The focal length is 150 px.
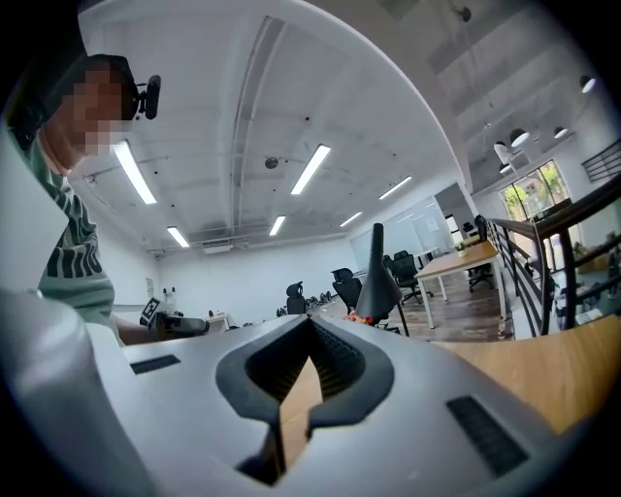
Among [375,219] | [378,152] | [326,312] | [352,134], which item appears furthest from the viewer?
[375,219]

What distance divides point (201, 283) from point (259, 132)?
4822mm

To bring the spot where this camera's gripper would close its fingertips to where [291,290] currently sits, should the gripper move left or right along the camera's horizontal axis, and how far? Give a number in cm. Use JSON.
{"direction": "left", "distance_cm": 22.5}

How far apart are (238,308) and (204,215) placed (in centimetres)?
314.3

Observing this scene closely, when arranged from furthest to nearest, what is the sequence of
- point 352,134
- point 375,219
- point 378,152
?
point 375,219, point 378,152, point 352,134

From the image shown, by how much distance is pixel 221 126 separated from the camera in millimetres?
1610

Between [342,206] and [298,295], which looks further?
[342,206]

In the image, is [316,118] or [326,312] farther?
[326,312]

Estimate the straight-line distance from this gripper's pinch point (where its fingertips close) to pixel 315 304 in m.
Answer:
5.753

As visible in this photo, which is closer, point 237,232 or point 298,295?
point 298,295

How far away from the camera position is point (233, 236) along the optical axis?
4.424m

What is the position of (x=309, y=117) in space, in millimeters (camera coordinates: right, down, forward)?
(-51, -2249, 2091)

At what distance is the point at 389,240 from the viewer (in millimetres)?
5331

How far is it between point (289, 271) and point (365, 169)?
4460 millimetres

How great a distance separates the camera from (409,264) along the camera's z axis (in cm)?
291.6

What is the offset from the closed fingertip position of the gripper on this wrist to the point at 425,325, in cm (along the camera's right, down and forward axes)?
(157.2, 104.5, 147.3)

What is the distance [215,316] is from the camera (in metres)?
3.771

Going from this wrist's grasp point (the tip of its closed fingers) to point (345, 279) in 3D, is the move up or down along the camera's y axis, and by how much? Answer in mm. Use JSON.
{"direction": "down", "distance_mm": 348}

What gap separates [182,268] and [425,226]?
27.669ft

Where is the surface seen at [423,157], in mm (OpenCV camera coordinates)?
(3728, -2958, 3764)

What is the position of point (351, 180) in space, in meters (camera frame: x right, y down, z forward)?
(1.291, -2.148, 4.446)

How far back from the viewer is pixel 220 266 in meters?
4.685

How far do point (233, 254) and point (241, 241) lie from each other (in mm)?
718

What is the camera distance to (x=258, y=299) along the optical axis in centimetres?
484.7

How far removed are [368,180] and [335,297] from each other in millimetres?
4678

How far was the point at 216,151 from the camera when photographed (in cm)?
202.1

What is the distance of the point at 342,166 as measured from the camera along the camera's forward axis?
369.2 cm
